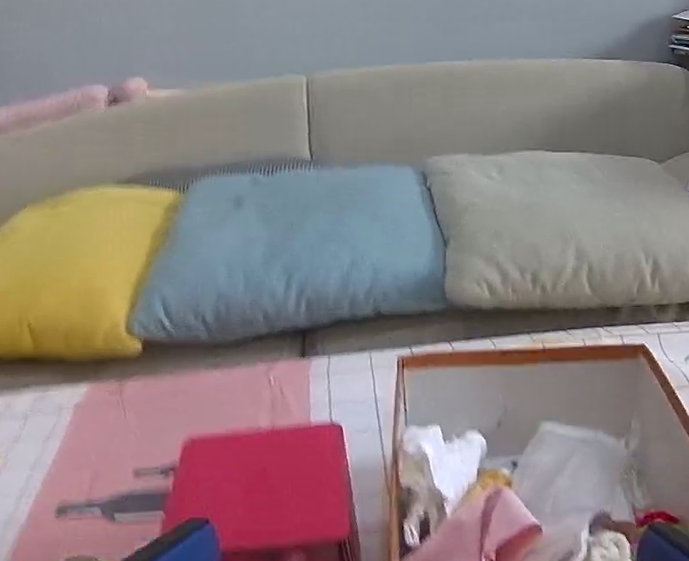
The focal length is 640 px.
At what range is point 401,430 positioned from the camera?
46.0 cm

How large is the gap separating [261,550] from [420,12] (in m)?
1.448

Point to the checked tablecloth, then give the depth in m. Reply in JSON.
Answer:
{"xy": [7, 447], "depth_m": 0.680}

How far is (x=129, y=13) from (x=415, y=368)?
1.400 m

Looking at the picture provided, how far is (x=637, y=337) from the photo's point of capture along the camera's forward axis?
0.703m

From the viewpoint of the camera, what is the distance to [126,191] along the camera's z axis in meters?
1.135

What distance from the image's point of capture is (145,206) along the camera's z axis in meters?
1.075

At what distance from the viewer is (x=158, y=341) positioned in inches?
32.67

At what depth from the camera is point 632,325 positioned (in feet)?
2.525

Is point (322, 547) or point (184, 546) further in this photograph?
point (322, 547)

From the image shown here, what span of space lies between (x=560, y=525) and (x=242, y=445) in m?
0.222

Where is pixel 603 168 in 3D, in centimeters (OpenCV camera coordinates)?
(41.7, -19.4, 100.3)

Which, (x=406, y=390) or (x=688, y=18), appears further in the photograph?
(x=688, y=18)

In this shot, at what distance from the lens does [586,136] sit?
55.44 inches

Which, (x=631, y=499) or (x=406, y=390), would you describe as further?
(x=406, y=390)

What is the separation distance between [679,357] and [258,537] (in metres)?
0.554

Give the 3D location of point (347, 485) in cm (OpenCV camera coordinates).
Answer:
(0.0, 12.9, 39.9)

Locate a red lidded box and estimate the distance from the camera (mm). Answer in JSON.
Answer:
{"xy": [268, 490], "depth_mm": 396}

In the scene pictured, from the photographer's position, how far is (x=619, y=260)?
0.768 m

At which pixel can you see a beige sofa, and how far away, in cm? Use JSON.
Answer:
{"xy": [485, 108], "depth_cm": 142.3}
